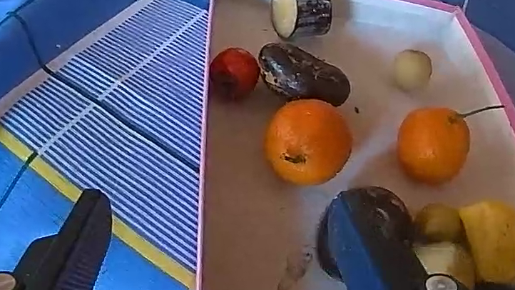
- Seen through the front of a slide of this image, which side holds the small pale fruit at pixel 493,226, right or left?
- right
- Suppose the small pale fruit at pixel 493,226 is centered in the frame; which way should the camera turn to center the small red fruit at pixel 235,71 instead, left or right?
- left
